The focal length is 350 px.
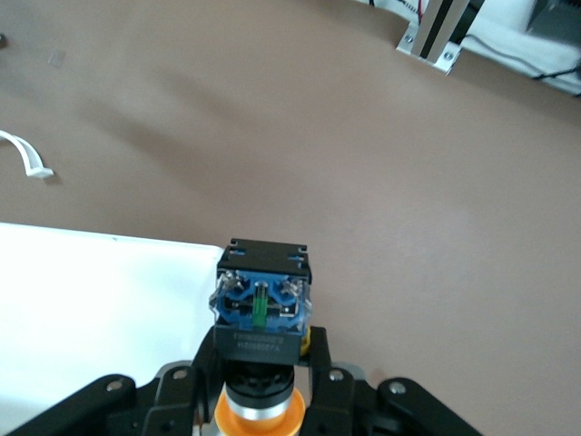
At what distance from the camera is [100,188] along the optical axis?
538 mm

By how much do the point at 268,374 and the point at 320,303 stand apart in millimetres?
348

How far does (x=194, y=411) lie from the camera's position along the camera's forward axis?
0.10 m

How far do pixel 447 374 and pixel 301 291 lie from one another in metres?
0.41

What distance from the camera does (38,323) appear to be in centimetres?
30.7

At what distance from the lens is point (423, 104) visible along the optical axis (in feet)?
1.62

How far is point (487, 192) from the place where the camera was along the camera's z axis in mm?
467

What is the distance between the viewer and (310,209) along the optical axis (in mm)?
494

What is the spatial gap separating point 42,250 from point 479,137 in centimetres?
52.5

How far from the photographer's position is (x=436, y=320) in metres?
0.46

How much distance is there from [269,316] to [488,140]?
465 mm

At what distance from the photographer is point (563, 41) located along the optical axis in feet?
1.53

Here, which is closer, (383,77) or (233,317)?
(233,317)

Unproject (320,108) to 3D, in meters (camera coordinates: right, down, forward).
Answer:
(0.041, -0.161, 0.511)

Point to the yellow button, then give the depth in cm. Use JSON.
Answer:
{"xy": [260, 414], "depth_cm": 13.7}

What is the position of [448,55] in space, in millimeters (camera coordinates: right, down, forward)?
(222, -232, 495)

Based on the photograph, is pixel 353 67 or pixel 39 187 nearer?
pixel 353 67

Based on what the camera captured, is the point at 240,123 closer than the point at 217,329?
No
